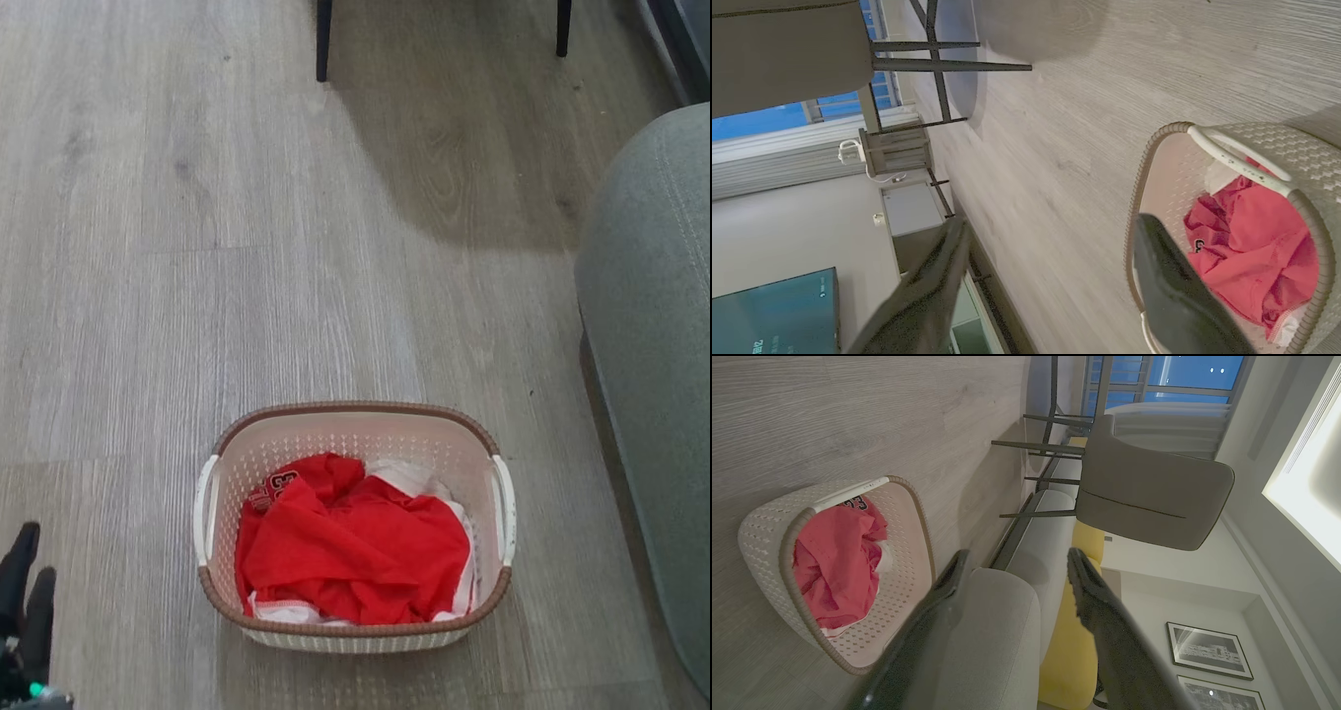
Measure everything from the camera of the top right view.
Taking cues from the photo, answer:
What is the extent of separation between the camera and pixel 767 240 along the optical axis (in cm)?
290.1

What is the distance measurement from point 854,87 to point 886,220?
169.3 centimetres

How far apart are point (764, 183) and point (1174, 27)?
3.75 m

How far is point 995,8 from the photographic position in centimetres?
125.1

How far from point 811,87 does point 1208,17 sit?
83.4cm

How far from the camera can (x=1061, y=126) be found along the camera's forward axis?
99.1 cm

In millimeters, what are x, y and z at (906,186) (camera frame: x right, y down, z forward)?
(-835, 58, 2823)

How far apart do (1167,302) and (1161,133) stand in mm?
354

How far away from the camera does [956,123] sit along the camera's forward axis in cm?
223.7

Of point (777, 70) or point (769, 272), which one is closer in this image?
point (777, 70)

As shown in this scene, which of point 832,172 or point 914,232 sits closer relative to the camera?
point 914,232

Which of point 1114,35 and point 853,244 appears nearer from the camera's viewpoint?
point 1114,35

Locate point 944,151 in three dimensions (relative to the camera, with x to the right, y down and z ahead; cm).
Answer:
(-57.1, -18.0, 281.6)

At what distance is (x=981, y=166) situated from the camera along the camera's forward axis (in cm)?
190.4

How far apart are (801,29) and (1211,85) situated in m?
0.81

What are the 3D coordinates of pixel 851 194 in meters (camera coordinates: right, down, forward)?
(-1.422, 0.135, 3.321)

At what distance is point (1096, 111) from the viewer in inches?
32.27

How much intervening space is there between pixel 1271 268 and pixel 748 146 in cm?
385.3

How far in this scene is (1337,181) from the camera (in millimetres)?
327

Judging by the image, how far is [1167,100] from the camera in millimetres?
609

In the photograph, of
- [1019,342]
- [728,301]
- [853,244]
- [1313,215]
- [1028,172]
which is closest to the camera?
[1313,215]

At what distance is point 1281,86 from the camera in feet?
1.41

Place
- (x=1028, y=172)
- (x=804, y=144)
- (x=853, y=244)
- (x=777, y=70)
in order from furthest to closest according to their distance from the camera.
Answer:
(x=804, y=144) → (x=853, y=244) → (x=1028, y=172) → (x=777, y=70)
